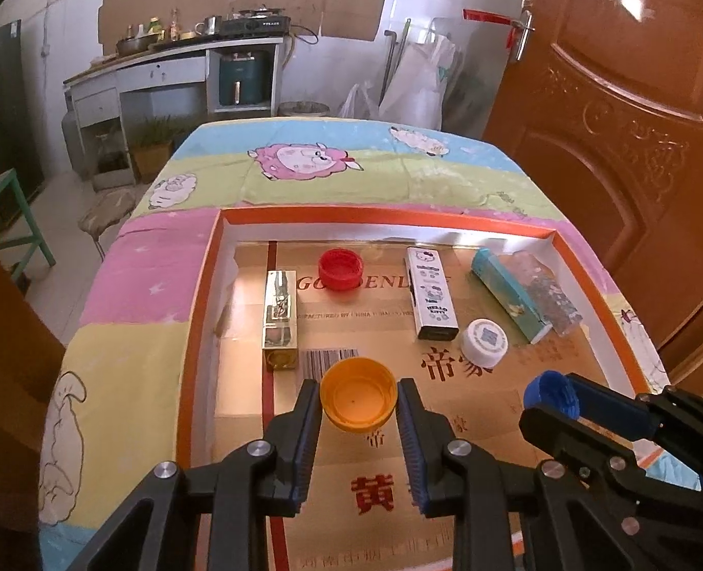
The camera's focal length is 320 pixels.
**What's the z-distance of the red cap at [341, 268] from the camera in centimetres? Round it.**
22 cm

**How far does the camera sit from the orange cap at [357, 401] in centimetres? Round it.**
12 cm

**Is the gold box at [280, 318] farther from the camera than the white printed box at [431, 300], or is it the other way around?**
the white printed box

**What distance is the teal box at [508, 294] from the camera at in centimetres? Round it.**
21 cm

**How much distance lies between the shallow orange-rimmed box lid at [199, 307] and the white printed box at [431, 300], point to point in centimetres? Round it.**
14 cm

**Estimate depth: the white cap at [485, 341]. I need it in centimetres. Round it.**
18 cm

